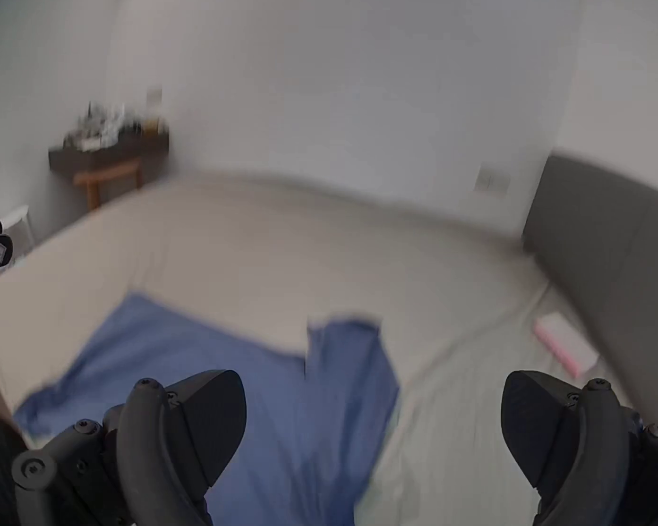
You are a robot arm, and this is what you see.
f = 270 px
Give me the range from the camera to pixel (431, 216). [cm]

Its depth is about 130 cm.

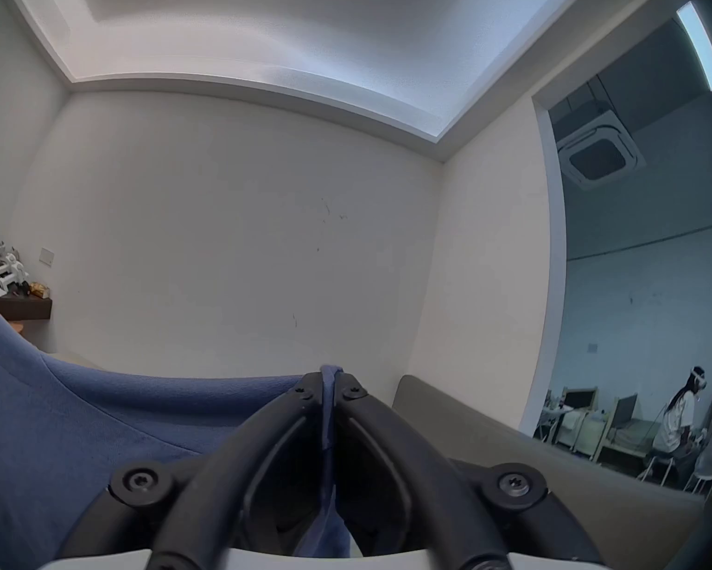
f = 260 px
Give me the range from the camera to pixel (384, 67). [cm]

Its depth is about 123 cm.

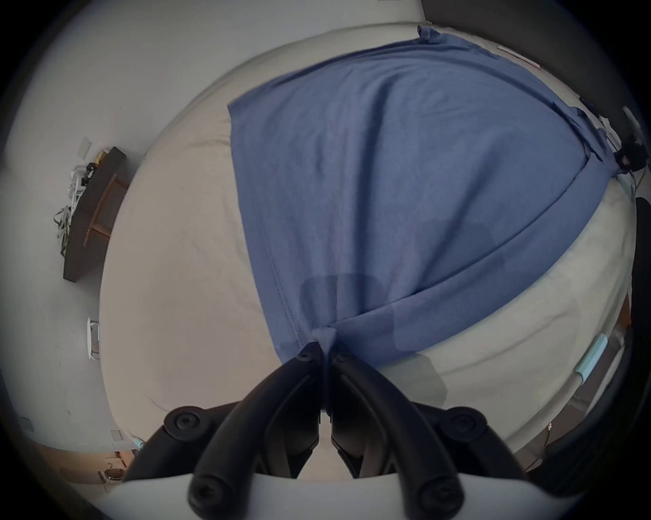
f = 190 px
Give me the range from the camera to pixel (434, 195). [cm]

Its depth is about 13 cm.

